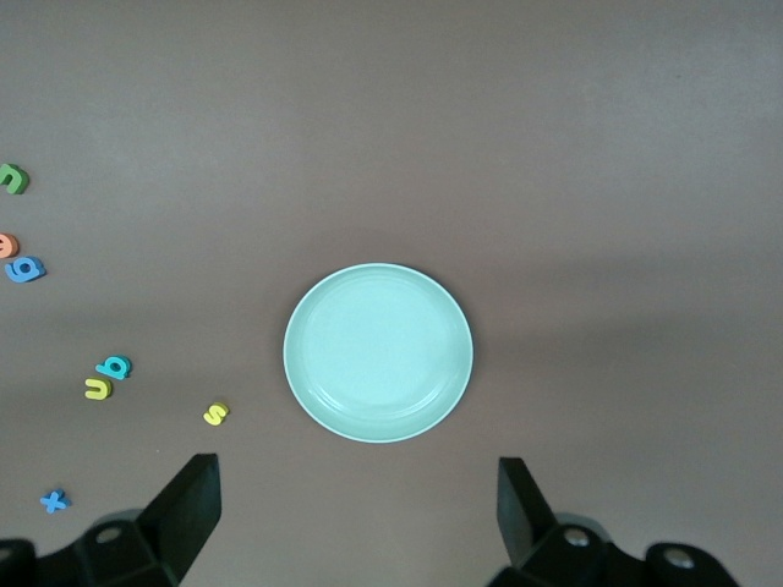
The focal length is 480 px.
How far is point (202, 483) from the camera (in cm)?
13.5
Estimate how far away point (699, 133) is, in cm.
46.7
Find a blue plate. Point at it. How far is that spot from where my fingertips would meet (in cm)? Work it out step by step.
Where the fingertips would meet: pixel (363, 467), depth ≈ 16.4 cm
Blue plate: pixel (379, 345), depth ≈ 51.4 cm
Ahead = object depth - fingertip depth = 51.4 - 16.4 = 35.0 cm
Right of the fingertips ≈ -0.5 cm
Down from the fingertips ≈ -0.6 cm
Straight-line distance = √(ahead² + right² + down²) = √(35.0² + (-0.5)² + (-0.6)²) = 35.0 cm
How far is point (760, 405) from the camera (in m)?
0.530
